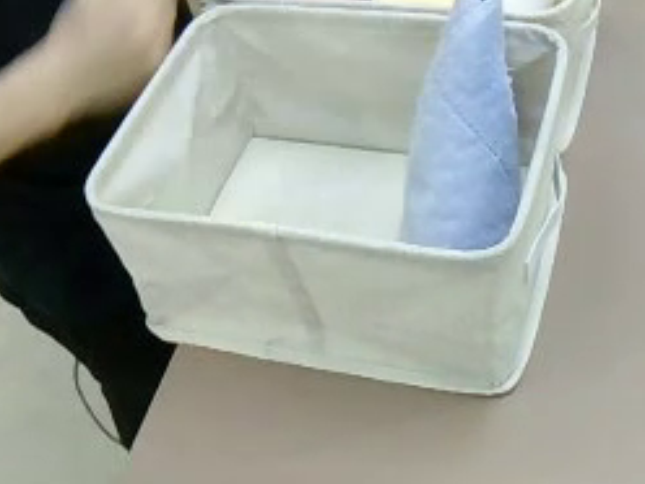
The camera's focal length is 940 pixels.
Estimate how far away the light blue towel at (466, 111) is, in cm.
61.4
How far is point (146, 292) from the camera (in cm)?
63.0
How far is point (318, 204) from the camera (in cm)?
73.1
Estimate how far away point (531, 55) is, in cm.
63.5
